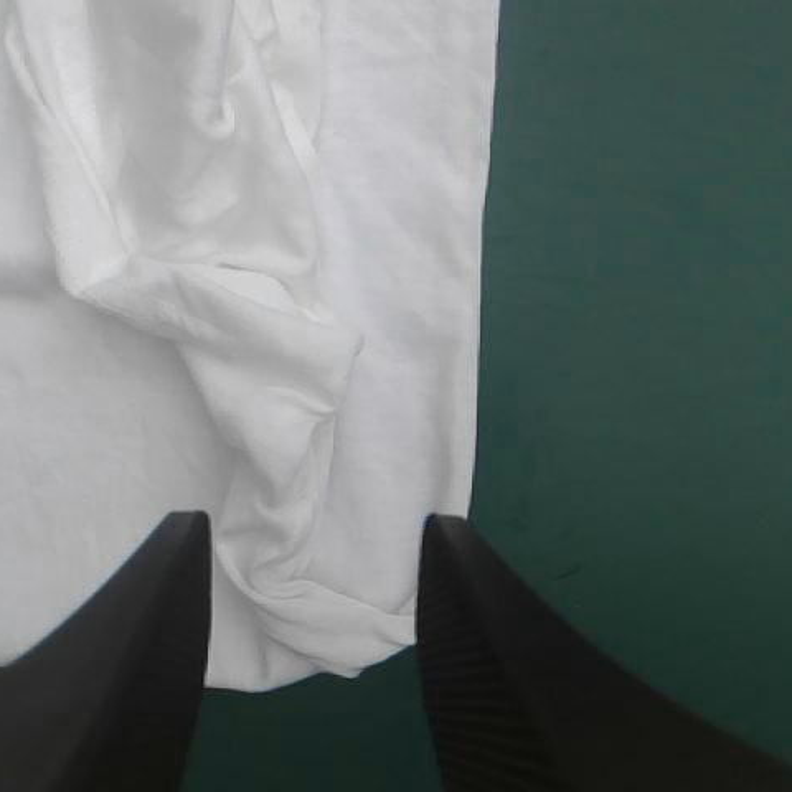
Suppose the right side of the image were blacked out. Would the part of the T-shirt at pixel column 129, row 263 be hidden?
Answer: No.
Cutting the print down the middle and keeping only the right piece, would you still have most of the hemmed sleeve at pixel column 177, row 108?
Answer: No.
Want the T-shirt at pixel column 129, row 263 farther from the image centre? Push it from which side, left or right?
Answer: Right.
